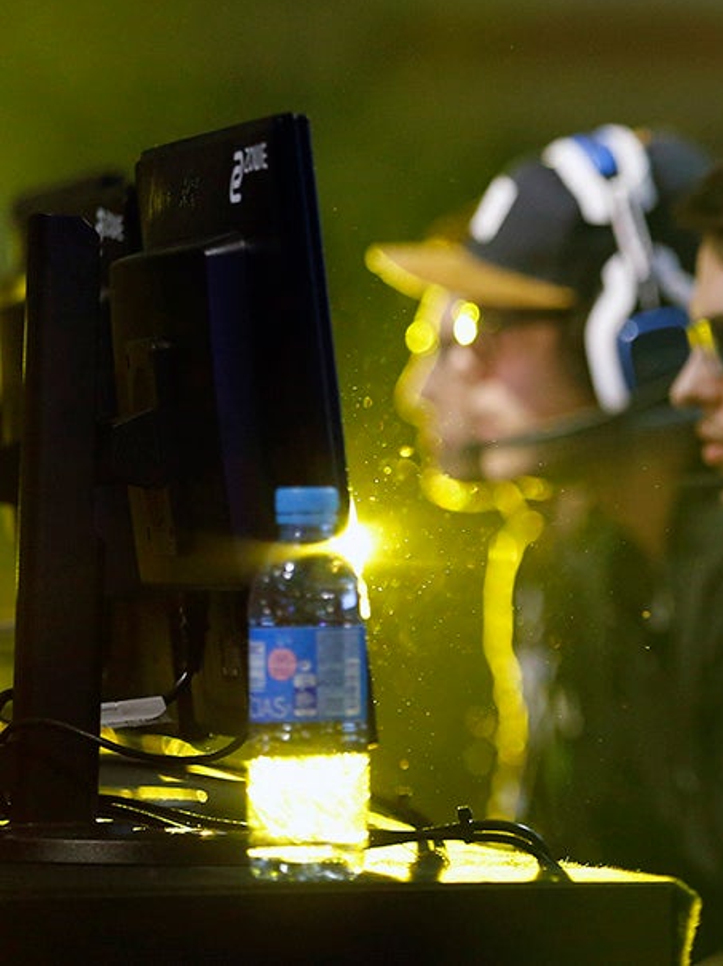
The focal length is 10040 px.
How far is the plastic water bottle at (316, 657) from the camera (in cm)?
546.1
